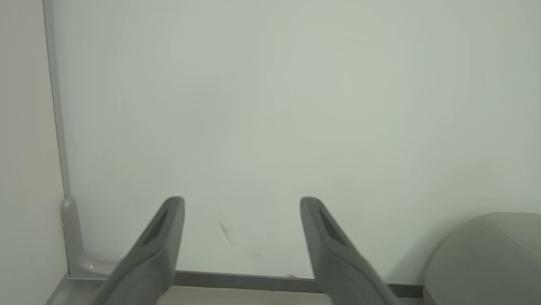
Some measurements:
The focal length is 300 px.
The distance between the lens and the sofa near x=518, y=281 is 537 mm.
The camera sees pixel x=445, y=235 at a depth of 766 mm.
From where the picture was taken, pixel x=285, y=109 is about 584 mm away.
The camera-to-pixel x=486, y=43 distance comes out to 581 mm.
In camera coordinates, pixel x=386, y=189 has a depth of 689 mm.
